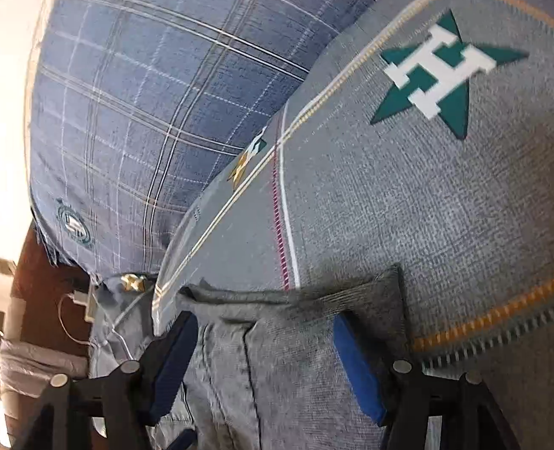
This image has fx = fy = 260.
Prompt: What distance is the point at x=155, y=360 from the camera at?
Response: about 7.6 cm

Prompt: What distance separates the point at x=155, y=360 from the point at x=362, y=388?
Response: about 7.5 cm

Prompt: depth of the point at x=82, y=405
Response: about 5.1 cm

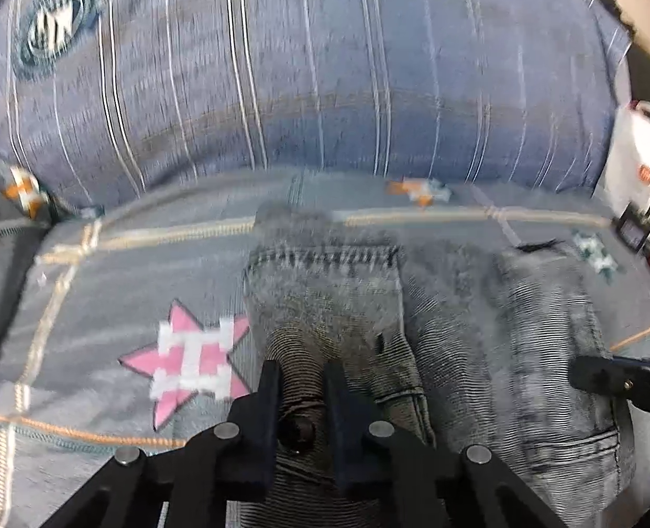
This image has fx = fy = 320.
Prompt: What distance is the pink-and-white star seen at x=195, y=356 from the camera at?
Response: about 20.2 cm

Prompt: What distance separates the point at x=421, y=169 from the point at x=114, y=47?
Response: about 42.6 cm

Prompt: depth of the point at x=132, y=236
Response: about 29.0 cm

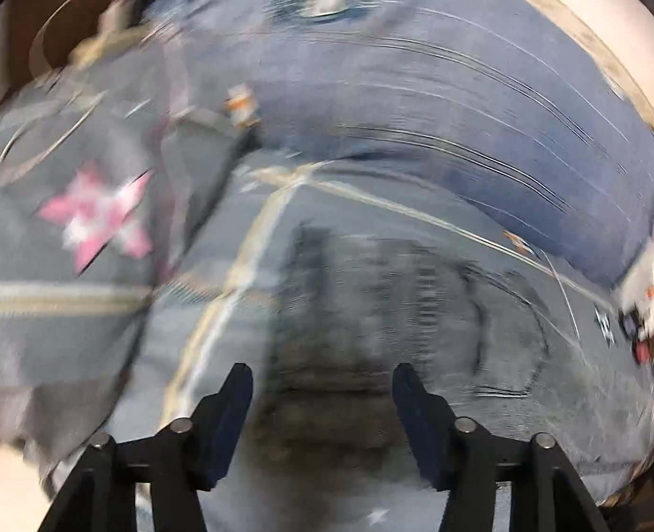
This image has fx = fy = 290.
Prompt: What distance is the grey pants seen at x=397, y=309 from the camera at?
Response: about 20.8 cm

Prompt: What distance separates the grey pants seen at x=397, y=309 from the point at x=173, y=264?
Response: about 19.5 cm

Prompt: depth of the point at x=479, y=355
Response: about 19.8 cm

